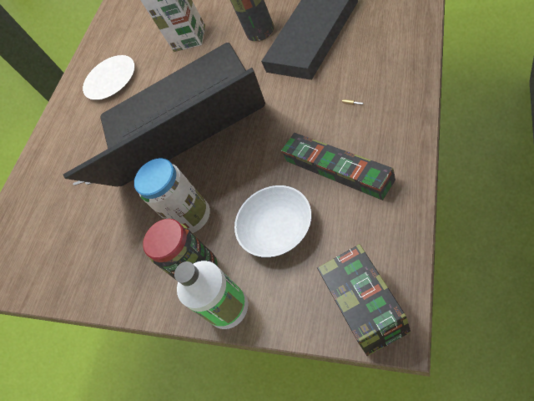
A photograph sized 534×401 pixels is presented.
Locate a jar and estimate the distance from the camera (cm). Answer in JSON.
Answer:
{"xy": [174, 246], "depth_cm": 68.3}

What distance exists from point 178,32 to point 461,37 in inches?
47.42

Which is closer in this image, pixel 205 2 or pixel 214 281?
pixel 214 281

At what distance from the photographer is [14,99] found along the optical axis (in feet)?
8.60

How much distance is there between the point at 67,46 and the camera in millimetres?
2728

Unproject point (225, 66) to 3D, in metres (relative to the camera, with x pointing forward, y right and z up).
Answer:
(1.030, -0.090, 0.292)

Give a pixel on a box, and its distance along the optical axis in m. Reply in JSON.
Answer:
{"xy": [340, 165], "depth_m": 0.768}

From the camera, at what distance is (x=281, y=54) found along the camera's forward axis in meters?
0.96

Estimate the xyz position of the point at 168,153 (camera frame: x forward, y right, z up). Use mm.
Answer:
(913, -191, 91)

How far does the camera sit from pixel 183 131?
0.83m

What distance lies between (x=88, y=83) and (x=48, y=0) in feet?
7.89

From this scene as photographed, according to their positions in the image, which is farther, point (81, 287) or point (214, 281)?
point (81, 287)

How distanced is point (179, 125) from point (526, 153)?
117.4 centimetres

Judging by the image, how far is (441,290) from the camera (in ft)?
4.42

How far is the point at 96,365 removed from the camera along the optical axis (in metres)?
1.59

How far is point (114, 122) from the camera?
105.8 cm

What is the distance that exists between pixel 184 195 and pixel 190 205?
25mm

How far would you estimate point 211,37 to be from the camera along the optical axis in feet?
3.68

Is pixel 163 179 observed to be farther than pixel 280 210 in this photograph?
No
